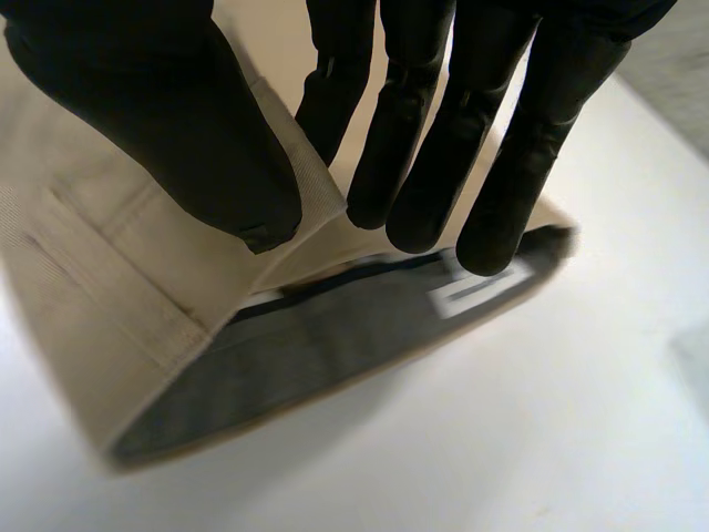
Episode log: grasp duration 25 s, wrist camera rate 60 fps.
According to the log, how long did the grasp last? The grasp lasted 25 s.
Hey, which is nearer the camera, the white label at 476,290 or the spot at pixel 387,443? spot at pixel 387,443
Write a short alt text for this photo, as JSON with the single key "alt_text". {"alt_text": "Black robotic fingers over a tan fabric item with a dark inner lining, lying on a white surface"}
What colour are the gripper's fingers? black
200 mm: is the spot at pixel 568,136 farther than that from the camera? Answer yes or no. yes
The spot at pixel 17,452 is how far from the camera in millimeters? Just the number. 141
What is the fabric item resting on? a white surface
